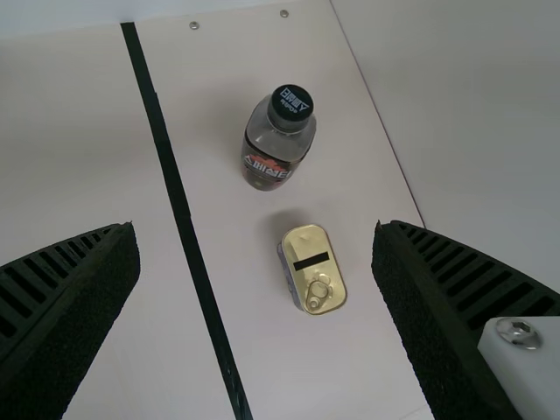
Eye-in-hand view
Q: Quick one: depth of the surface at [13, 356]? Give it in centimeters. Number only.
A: 6.2
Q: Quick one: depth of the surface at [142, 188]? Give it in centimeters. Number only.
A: 42.1
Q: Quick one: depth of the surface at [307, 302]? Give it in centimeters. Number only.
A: 38.1
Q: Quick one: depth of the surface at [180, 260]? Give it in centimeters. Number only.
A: 40.9
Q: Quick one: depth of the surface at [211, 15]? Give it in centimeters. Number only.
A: 50.1
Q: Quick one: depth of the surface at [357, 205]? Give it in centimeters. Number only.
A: 47.1
